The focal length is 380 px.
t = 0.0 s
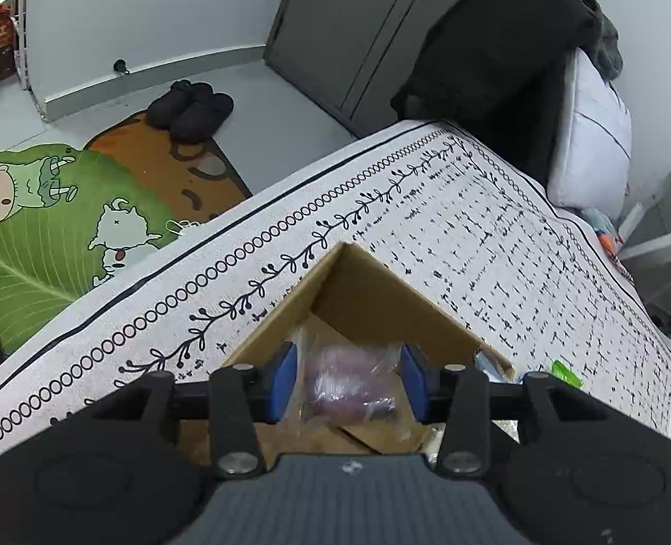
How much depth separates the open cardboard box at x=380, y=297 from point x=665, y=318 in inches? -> roughly 19.8 inches
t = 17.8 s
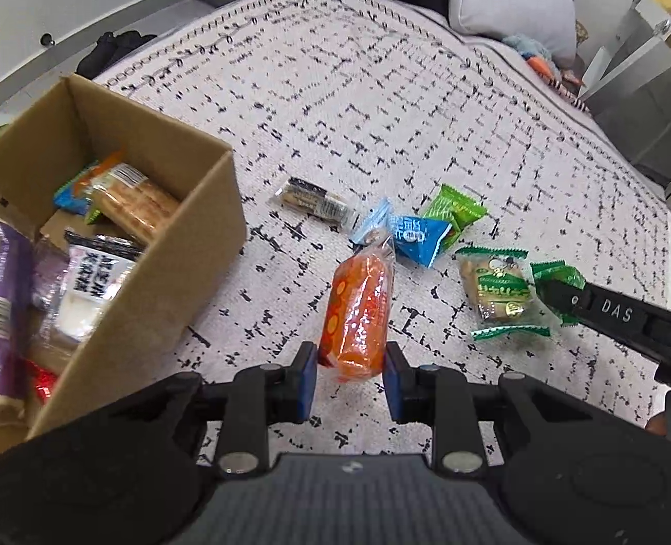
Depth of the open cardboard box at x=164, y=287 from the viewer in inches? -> roughly 6.6 inches
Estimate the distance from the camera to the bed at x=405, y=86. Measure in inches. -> roughly 15.1 inches
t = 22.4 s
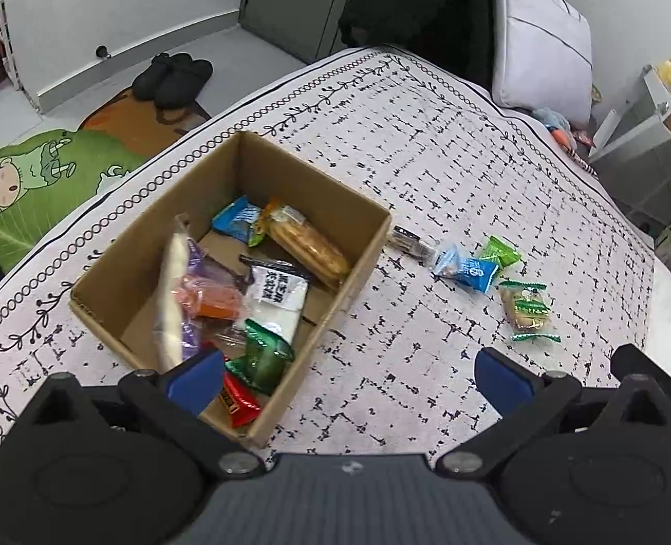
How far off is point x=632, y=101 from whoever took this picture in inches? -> roughly 28.4 inches
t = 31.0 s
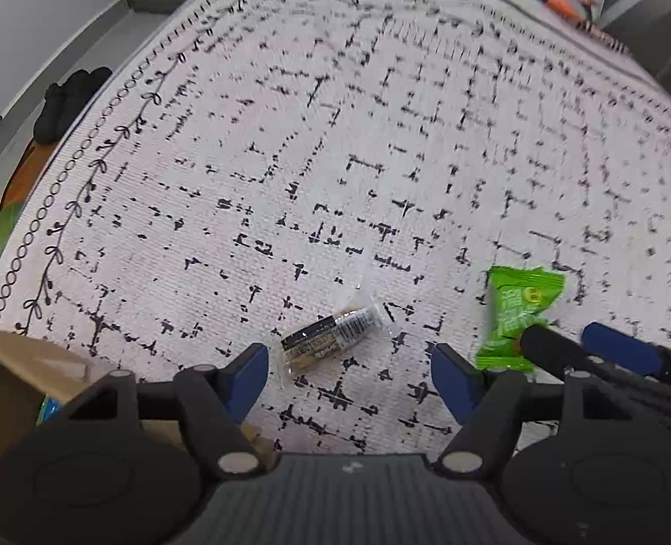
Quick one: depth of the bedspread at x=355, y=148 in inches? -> roughly 9.7 inches
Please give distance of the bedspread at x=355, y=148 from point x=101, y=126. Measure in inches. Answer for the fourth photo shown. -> roughly 8.1 inches
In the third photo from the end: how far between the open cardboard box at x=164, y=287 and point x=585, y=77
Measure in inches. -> roughly 36.9 inches
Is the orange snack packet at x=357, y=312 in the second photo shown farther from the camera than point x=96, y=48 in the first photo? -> no
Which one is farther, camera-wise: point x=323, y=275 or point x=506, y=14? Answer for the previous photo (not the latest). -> point x=506, y=14
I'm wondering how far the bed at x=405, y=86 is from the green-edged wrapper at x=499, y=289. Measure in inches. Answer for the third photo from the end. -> roughly 9.9 inches
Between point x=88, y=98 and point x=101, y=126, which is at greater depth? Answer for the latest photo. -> point x=88, y=98
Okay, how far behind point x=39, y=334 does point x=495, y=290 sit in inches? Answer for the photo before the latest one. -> roughly 5.4 inches
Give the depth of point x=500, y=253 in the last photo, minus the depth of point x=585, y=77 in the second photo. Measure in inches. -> -17.1 inches
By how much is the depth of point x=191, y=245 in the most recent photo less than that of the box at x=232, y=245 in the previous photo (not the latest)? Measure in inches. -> 5.3 inches
